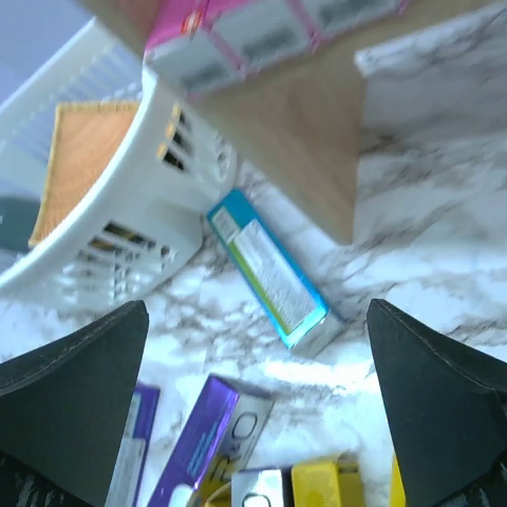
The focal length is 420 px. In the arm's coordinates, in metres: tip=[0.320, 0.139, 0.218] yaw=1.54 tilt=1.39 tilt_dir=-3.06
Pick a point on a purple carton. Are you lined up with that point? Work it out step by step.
Purple carton: at (228, 417)
Where the gripper would land if lowered straight down: (415, 393)
Error right in the picture ≈ -0.136 m
Error up in the picture ≈ -0.011 m
Picture right, in the arm's axes = (cos(yaw), sin(yaw)) = (cos(1.54), sin(1.54)) = (0.031, 1.000)
Picture up, in the arm's axes = (-sin(yaw), cos(yaw)) = (-1.000, 0.031)
Move = error right × picture right + error up × picture up = -0.136 × (0.031, 1.000) + (-0.011) × (-1.000, 0.031) = (0.007, -0.136) m
Target = tip + move = (0.320, 0.139) + (0.007, -0.136) = (0.327, 0.003) m
Length of the move = √(0.007² + (-0.136)²) = 0.136 m
Lined up (within 0.02 m)? 0.136 ≥ 0.02, so no
